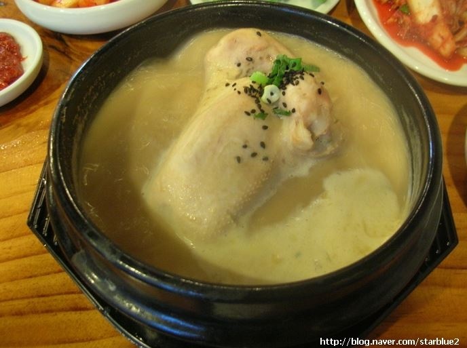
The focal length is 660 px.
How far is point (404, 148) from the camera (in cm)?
36.1
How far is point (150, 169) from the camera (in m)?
0.348
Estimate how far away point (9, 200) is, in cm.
39.9
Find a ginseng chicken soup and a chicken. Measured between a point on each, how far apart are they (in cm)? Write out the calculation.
Ginseng chicken soup: at (247, 161), depth ≈ 32.5 cm
Chicken: at (238, 141), depth ≈ 32.5 cm
Difference across the image ≈ 1.1 cm
Depth difference = 32.5 - 32.5 = 0.0 cm
Distance = √(difference across the image² + depth difference²) = √(1.1² + 0.0²) = 1.1 cm
